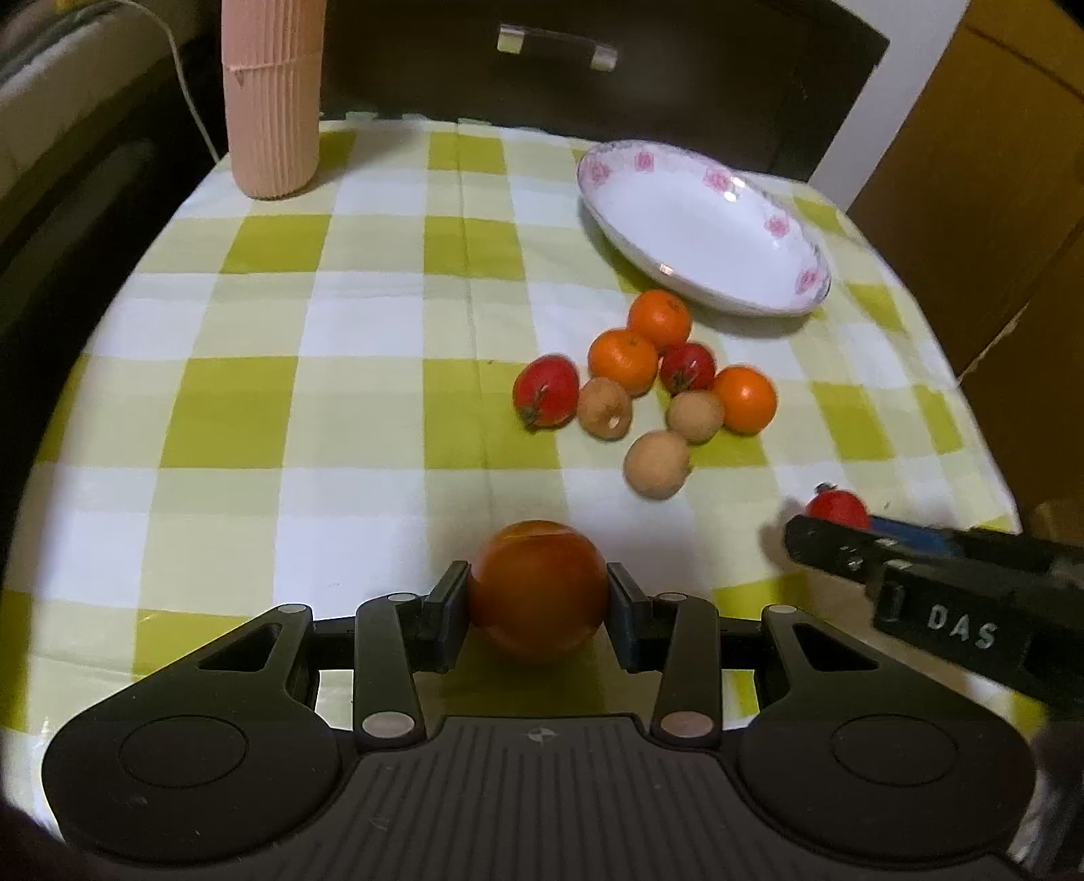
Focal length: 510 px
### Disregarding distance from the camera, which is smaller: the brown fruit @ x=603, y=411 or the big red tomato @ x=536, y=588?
The brown fruit

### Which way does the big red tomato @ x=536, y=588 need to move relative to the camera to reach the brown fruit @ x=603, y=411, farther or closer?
Farther

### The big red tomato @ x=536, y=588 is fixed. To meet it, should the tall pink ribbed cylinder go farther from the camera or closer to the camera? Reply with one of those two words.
Closer

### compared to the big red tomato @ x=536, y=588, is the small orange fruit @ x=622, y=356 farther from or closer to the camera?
Farther

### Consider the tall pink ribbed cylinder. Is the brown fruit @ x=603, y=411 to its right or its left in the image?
Right

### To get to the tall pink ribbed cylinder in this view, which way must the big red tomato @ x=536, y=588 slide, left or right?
Left

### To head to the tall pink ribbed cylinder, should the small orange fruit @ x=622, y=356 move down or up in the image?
Up

